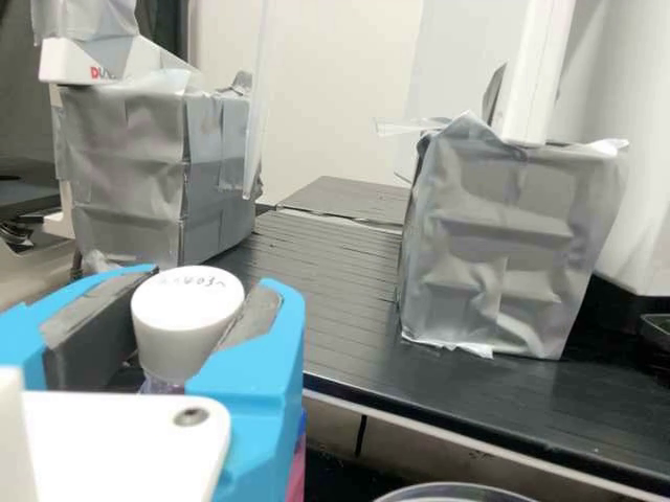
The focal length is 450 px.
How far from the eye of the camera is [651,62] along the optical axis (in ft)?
0.768

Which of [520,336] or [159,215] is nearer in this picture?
[520,336]

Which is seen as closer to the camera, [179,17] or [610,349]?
[610,349]

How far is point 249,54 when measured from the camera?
1208mm

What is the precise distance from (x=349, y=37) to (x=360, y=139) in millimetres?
239

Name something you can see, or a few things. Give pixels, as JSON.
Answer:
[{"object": "white bottle cap", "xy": [184, 319]}]

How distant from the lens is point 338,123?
1.166m

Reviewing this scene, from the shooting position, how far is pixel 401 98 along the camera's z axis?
3.634ft

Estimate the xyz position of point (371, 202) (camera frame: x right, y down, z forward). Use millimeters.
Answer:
(42, -64, 599)

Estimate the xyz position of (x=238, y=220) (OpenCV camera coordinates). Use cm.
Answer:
(-7.9, -2.4, 35.4)

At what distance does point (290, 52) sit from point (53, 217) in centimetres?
93.7

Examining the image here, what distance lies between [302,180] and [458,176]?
103.9cm

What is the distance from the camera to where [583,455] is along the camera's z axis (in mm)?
180

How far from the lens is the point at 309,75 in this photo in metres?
1.151

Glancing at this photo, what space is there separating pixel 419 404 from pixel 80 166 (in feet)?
0.838

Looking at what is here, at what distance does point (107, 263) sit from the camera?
1.021 ft

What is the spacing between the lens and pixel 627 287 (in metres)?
0.245

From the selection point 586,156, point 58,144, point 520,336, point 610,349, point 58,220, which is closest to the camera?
point 586,156
